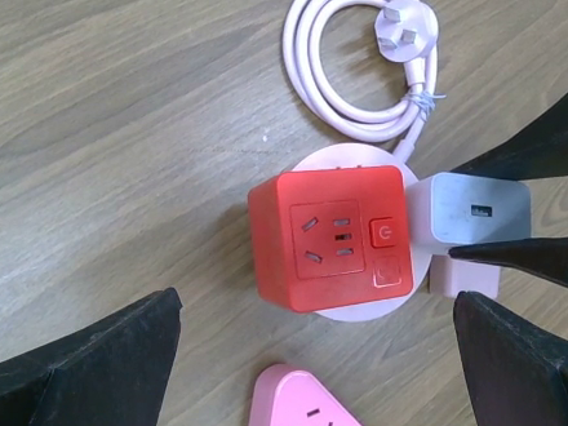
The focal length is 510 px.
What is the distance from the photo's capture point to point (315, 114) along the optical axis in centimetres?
30.9

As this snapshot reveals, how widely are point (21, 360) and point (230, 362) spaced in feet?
0.641

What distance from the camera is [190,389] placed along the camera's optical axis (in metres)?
0.277

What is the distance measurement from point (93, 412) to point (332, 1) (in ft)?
0.896

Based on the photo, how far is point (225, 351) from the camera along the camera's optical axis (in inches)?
11.17

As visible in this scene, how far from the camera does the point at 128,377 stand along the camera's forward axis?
0.387ft

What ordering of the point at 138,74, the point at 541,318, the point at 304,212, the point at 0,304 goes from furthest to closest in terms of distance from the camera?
1. the point at 541,318
2. the point at 138,74
3. the point at 0,304
4. the point at 304,212

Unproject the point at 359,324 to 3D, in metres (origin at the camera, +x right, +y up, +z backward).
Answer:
(0.047, -0.069, -0.306)

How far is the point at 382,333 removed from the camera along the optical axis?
310 mm

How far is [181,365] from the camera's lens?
27.7 centimetres

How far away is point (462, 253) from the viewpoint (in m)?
0.221

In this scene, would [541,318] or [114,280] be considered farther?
[541,318]

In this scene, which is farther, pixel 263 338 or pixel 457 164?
pixel 457 164

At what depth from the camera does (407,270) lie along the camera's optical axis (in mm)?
222

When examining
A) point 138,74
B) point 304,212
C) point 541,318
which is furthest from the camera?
point 541,318

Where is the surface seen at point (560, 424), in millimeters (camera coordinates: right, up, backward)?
(45, -34, -75)

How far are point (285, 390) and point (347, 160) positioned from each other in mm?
128

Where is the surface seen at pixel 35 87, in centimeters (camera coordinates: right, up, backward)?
(-12.4, 6.3, -27.0)

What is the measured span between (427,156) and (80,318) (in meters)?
0.227

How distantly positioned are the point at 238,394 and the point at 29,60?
0.675 ft

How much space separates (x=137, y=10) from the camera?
0.286 metres

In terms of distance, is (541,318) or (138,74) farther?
(541,318)

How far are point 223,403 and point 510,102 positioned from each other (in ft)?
0.909
